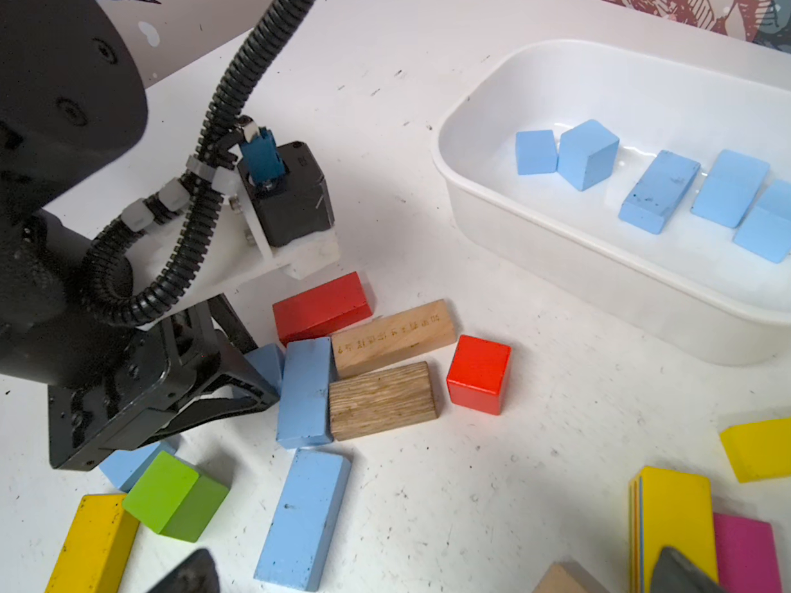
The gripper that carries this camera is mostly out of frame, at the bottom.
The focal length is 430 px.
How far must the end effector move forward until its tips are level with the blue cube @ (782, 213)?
19.5 cm
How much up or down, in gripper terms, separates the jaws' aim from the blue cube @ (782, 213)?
2.8 cm up
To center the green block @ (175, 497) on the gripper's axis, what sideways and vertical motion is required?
13.1 cm to the left, then 8.2 cm down
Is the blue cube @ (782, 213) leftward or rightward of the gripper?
right
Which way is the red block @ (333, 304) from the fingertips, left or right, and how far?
6.9 cm to the left
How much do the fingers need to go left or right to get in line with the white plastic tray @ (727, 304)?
12.9 cm to the right
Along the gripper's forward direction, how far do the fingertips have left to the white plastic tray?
11.5 cm
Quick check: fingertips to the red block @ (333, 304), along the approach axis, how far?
19.7 cm
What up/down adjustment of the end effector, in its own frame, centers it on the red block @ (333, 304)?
2.9 cm down
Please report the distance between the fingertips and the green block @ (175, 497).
18.1 cm
